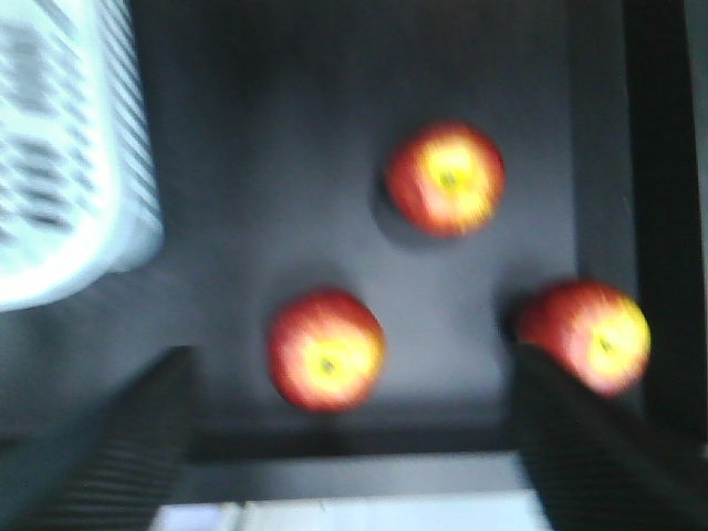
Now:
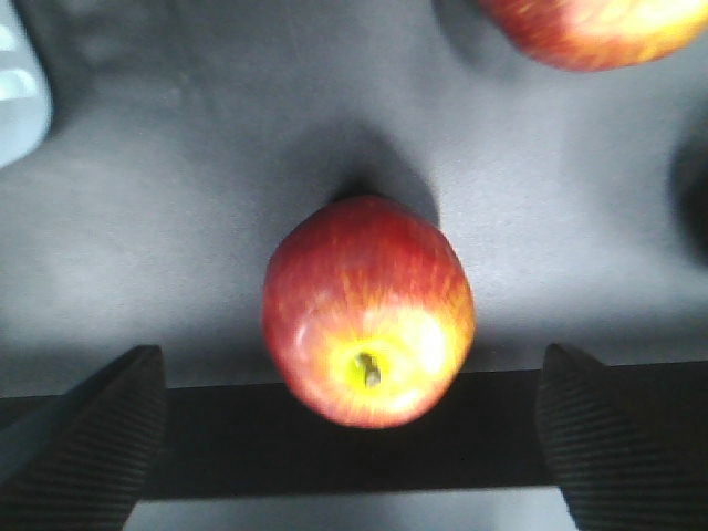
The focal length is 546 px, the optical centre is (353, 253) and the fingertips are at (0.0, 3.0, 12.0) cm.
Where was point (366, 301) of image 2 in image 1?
[333, 326]
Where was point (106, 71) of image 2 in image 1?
[189, 223]
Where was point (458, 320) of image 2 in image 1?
[377, 346]
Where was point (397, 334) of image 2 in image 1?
[346, 345]
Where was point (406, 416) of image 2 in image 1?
[345, 398]
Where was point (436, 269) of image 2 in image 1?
[368, 319]
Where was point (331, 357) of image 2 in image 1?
[309, 356]
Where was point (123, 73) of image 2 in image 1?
[199, 225]
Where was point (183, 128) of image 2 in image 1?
[227, 258]
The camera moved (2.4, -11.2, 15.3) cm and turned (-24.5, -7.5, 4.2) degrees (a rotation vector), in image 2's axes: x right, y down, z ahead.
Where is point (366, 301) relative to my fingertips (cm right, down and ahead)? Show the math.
In image 1: (333, 326)
Lens distortion: small
With the camera's turn undone = (333, 326) rotated by (24.5, 7.5, -4.2) degrees = (403, 86)
Shift in y = 86 - 301 = -215 px
Pixels from centre = 86 - 253 = -167 px
Depth = (focal length × move down - pixels from centre × move ahead) / shift = (546 × (-11.2) - (-167) × 15.3) / (-215) = (-6115.2 - (-2555.1)) / (-215) = -3560.1 / (-215) = 16.6 cm
Right of the camera = (x - centre x) × depth / focal length = (366 - 353) × 16.6 / 546 = 0.4 cm
Down from the camera = (y - centre y) × depth / focal length = (301 - 253) × 16.6 / 546 = 1.5 cm
From the fingertips = (right, down, depth) - fingertips = (0.4, 1.5, 16.6) - (0.0, 3.0, 12.0) = (0.4, -1.5, 4.6) cm
Between the fingers? no
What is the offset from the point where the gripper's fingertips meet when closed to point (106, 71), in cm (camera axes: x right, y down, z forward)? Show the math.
In image 1: (189, 223)
Lens distortion: small
With the camera's turn undone = (189, 223) rotated by (24.5, 7.5, -4.2) degrees = (240, -16)
Shift in x = 240 - 106 = 134 px
Pixels from centre = 240 - 353 = -113 px
Depth = (focal length × move right - pixels from centre × move ahead) / shift = (546 × 2.4 - (-113) × 15.3) / 134 = (1310.4 - (-1728.9)) / 134 = 3039.3 / 134 = 22.7 cm
Right of the camera = (x - centre x) × depth / focal length = (106 - 353) × 22.7 / 546 = -10.3 cm
Down from the camera = (y - centre y) × depth / focal length = (71 - 253) × 22.7 / 546 = -7.6 cm
From the fingertips = (right, down, depth) - fingertips = (-10.3, -7.6, 22.7) - (0.0, 3.0, 12.0) = (-10.3, -10.6, 10.7) cm
Between the fingers? no
